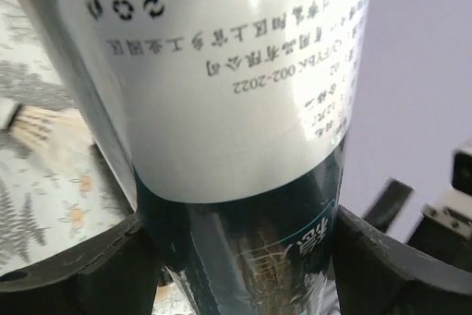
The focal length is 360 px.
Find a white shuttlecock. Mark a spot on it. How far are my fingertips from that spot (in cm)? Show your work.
Where the fingertips would meet: pixel (246, 211), depth ≈ 14.9 cm
White shuttlecock: pixel (59, 138), depth ≈ 30.7 cm
Forward = object depth − fingertip depth = 30.7 − 14.9 = 15.8 cm
Right of the fingertips ≈ -16.2 cm
Down from the fingertips ≈ -4.2 cm
Distance = √(forward² + right² + down²) = √(15.8² + (-16.2)² + (-4.2)²) = 23.0 cm
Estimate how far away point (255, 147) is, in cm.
7.7
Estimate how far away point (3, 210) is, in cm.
29.9
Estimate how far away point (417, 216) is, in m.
0.779
